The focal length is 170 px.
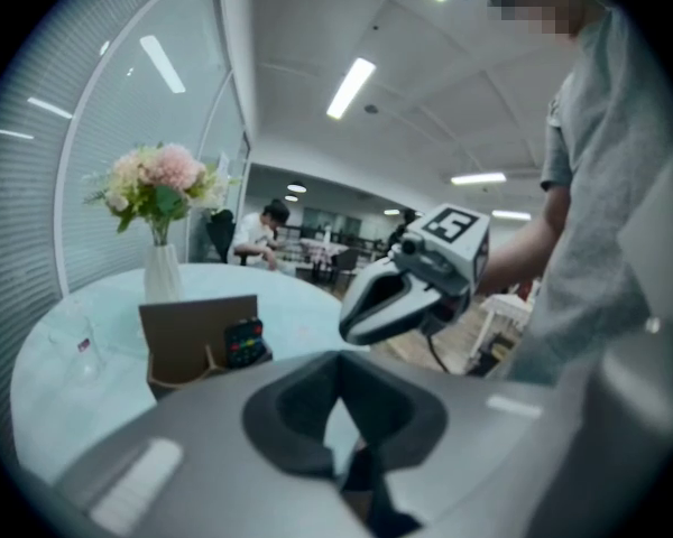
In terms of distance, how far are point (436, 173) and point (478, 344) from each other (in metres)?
4.365

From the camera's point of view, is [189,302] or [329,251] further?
[329,251]

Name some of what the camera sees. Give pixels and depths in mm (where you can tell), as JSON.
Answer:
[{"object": "brown box container", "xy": [195, 342], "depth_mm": 176}, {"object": "small clear glass", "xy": [80, 344]}, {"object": "dark remote control", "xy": [242, 342], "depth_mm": 177}]

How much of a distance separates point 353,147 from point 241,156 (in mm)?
2286

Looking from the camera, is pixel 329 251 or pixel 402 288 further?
pixel 329 251

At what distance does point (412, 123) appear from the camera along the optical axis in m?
2.617

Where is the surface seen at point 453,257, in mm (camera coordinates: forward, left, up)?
(147, -116, 12)

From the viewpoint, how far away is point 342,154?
320.0 centimetres

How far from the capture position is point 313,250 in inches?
125.34

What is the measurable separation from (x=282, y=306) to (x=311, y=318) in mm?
114

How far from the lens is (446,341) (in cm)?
184.4

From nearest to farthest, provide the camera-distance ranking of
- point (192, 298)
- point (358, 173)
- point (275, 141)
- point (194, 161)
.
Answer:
1. point (194, 161)
2. point (192, 298)
3. point (275, 141)
4. point (358, 173)

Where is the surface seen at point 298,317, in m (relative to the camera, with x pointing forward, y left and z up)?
(0.499, 0.115, -0.149)

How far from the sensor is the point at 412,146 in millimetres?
3312

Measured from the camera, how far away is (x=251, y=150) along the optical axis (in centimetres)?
270.5

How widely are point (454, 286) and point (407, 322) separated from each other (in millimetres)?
60

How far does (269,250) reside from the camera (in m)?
1.297

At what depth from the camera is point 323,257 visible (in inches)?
125.12
